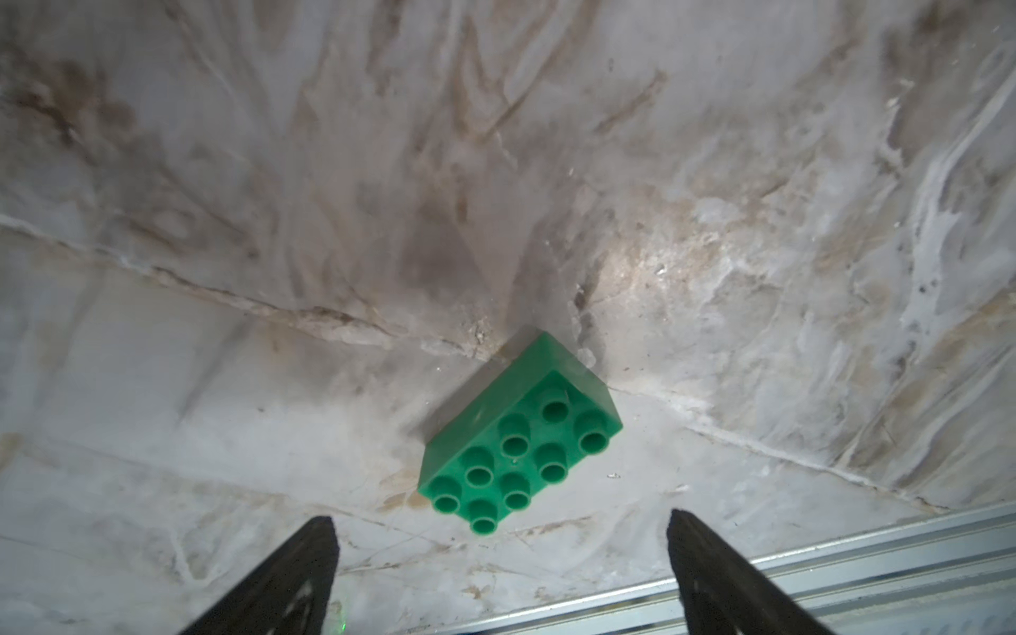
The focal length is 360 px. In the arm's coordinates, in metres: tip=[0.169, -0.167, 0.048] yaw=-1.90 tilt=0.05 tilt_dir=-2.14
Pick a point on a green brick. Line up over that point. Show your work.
Green brick: at (519, 440)
Going straight down, the gripper lands at: (499, 469)
Gap right in the picture ~ 0.007 m
Gap up in the picture ~ 0.011 m
Picture right, in the arm's axes = (cos(yaw), sin(yaw)) = (cos(-1.90), sin(-1.90)) = (-0.323, -0.946)
Picture up, in the arm's axes = (-sin(yaw), cos(yaw)) = (0.946, -0.323)
Move = gap right * picture right + gap up * picture up = 0.007 * (-0.323, -0.946) + 0.011 * (0.946, -0.323) = (0.008, -0.010) m
Target = tip + move = (0.169, -0.167) + (0.008, -0.010) = (0.177, -0.177) m
Length of the move = sqrt(0.008**2 + (-0.010)**2) = 0.013 m
Lined up to begin with (within 0.02 m)? 0.013 < 0.02, so yes
